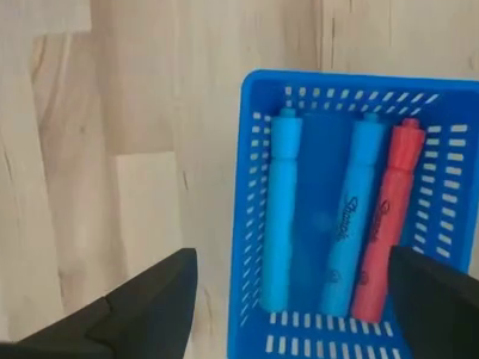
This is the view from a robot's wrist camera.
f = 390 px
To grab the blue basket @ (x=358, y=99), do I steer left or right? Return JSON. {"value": "right"}
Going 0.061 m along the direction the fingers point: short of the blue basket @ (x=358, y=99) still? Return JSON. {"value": true}
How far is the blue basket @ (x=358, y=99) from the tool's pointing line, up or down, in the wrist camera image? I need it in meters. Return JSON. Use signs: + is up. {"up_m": 0.033}
